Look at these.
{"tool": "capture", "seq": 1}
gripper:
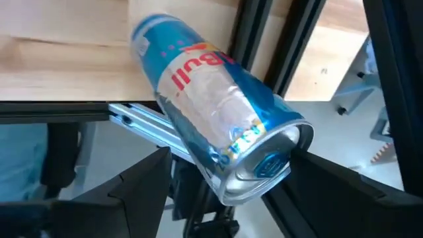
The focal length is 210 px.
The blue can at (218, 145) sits 3 cm from the gripper's fingertips.
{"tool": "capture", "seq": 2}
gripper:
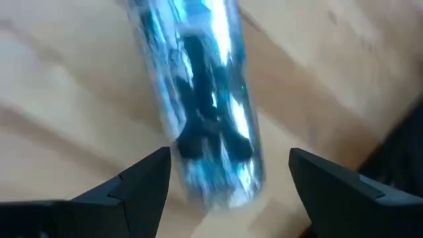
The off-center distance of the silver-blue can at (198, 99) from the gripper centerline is 2 cm left.
